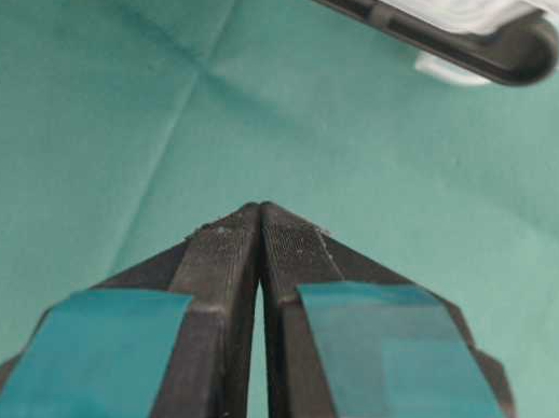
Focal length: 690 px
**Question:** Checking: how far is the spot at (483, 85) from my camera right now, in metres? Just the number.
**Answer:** 0.292

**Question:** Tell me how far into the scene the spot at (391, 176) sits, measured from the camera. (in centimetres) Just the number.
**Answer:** 29.4

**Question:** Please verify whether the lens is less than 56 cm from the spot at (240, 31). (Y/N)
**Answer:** Y

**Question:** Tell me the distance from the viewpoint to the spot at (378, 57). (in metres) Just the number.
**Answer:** 0.289

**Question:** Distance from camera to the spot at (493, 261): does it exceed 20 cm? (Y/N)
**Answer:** Y

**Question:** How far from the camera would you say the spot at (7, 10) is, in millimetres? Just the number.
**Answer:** 281

